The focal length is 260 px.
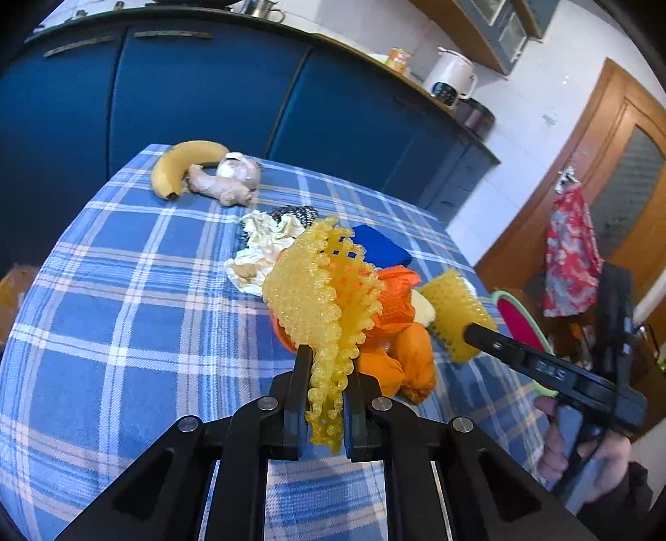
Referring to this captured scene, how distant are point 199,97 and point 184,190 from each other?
0.300 m

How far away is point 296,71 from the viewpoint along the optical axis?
43.9 centimetres

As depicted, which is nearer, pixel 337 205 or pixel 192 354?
pixel 192 354

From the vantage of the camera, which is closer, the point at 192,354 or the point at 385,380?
the point at 192,354

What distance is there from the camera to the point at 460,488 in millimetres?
40

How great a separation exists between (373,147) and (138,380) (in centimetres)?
79.4

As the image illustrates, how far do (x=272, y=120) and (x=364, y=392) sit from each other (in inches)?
23.29

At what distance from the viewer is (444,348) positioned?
0.761 ft

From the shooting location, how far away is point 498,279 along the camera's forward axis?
126.1 centimetres

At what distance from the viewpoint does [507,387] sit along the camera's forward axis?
23.0 cm

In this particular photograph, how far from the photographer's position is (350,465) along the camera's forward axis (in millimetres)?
123

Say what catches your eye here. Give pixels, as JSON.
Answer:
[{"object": "yellow foam net", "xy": [317, 301]}]

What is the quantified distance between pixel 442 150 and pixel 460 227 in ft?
2.205

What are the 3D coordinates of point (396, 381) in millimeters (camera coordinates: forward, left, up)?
(158, -43, -73)

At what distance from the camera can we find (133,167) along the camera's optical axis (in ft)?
0.790

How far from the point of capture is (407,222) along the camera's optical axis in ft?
1.359

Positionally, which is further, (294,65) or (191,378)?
(294,65)

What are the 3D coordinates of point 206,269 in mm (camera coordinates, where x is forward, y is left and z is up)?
(186, 99, 2)
